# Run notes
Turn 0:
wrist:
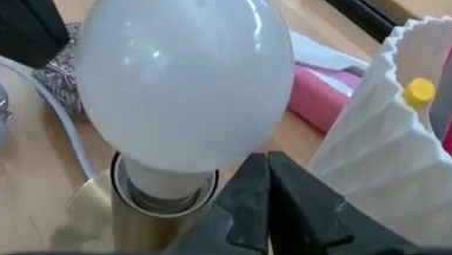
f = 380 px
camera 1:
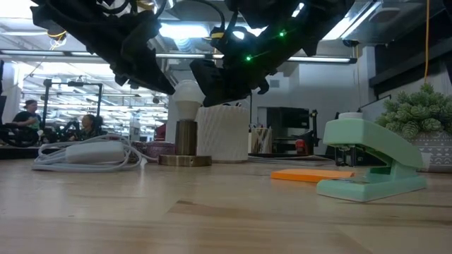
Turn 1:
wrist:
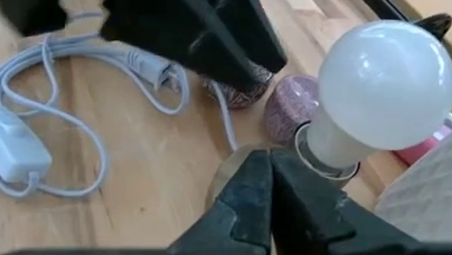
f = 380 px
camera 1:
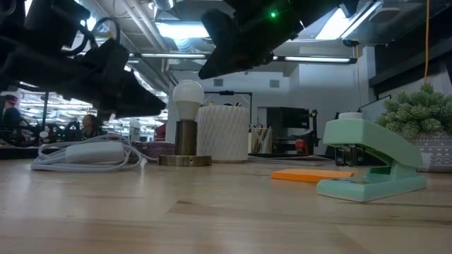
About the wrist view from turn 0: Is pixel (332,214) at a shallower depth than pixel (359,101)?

Yes

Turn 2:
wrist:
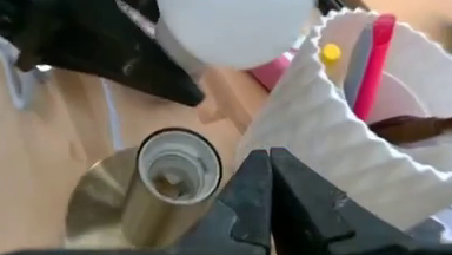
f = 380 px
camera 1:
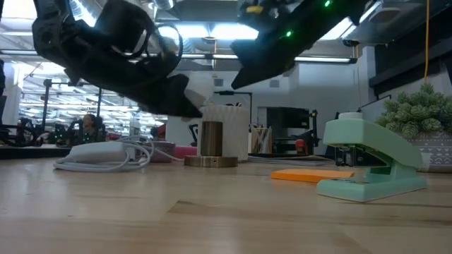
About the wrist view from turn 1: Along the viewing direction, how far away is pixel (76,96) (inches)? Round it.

11 inches

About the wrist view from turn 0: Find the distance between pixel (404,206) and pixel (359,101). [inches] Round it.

2 inches

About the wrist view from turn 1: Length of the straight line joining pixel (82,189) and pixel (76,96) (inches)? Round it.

3 inches

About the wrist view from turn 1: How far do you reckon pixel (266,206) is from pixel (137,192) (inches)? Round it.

7 inches

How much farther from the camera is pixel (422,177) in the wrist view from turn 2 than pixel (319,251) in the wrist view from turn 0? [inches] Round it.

4 inches

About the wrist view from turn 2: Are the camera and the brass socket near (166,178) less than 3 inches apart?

No

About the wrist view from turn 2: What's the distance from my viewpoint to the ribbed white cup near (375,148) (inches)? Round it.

6 inches

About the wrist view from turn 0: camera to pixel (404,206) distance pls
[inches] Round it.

5 inches

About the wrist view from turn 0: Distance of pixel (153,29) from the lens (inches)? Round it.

3 inches

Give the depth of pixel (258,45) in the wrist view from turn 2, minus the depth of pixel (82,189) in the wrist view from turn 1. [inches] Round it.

-4 inches

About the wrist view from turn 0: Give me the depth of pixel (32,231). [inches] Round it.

8 inches

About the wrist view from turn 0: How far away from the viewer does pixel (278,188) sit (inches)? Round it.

3 inches

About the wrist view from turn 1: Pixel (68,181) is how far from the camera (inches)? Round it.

9 inches

